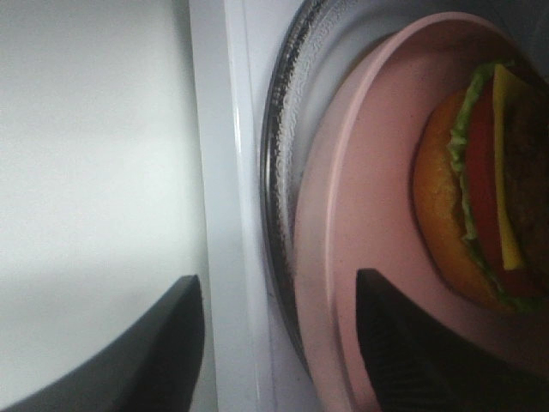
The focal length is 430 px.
The burger: move left or right to align with the gripper? left
If the robot picked up the round pink plate near [355, 221], which horizontal direction would it need to carry it to reach the burger? right
